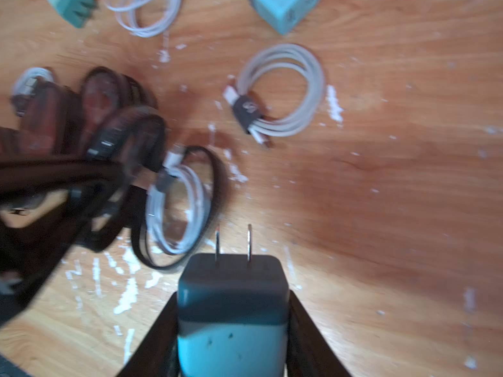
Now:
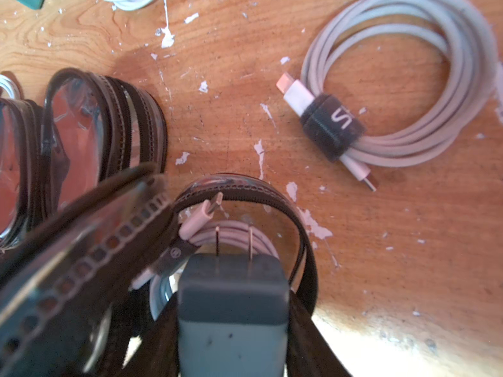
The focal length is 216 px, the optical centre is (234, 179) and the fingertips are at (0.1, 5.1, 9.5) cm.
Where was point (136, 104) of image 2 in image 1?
[139, 93]
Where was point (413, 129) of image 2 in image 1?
[287, 118]
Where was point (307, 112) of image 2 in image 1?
[235, 105]
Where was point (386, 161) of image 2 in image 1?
[272, 133]
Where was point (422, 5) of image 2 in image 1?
[296, 55]
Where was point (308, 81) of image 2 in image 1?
[237, 88]
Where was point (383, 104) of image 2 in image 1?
[279, 105]
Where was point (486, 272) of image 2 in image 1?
[321, 198]
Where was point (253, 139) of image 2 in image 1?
[208, 121]
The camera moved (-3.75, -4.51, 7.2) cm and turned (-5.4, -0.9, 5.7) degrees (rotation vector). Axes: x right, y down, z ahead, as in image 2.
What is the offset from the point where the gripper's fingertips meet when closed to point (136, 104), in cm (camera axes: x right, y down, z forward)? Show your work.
Match in image 1: (139, 93)
Lens distortion: small, but non-square pixels can throw off triangulation
Depth ≈ 13.0 cm
Right of the camera ≈ -5.9 cm
Down from the camera ≈ -4.2 cm
Offset = (right, down, depth) - fingertips = (-5.9, -4.2, 13.0) - (0.1, 5.1, 9.5) = (-6.0, -9.3, 3.5) cm
Between the fingers? no
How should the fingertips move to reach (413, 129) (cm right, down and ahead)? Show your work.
Match in image 1: (287, 118)
Lens distortion: small
Corrected for the turn = (287, 118) rotated by (5.4, 0.9, -5.7) degrees = (285, 90)
Disparity in x = 285 - 413 = -128 px
Pixels from centre = 285 - 234 = 51 px
Depth = (focal length * move right - pixels from centre * move ahead) / disparity = (216 * (-3.75) - 51 * 7.2) / (-128) = (-810 - 367.2) / (-128) = -1177.2 / (-128) = 9.2 cm
Right of the camera = (x - centre x) * depth / focal length = (413 - 234) * 9.2 / 216 = 7.6 cm
Down from the camera = (y - centre y) * depth / focal length = (129 - 179) * 9.2 / 216 = -2.1 cm
Offset = (right, down, depth) - fingertips = (7.6, -2.1, 9.2) - (0.1, 5.1, 9.5) = (7.5, -7.2, -0.3) cm
Between the fingers? no
